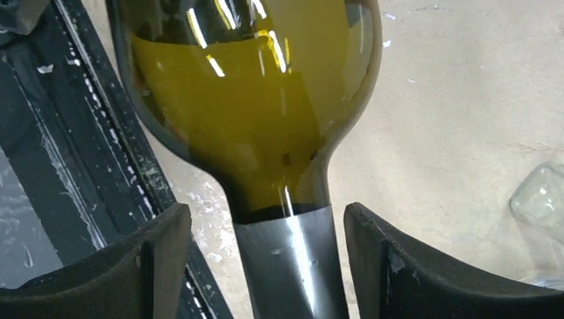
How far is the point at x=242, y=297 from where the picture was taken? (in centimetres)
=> 37.3 cm.
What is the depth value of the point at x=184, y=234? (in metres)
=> 0.134 m.
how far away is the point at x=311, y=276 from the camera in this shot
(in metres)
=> 0.109 m.
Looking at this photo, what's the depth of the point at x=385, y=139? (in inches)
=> 13.3 in.
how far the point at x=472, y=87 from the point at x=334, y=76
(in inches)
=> 10.6 in.
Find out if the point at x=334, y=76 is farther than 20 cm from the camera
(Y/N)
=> N.
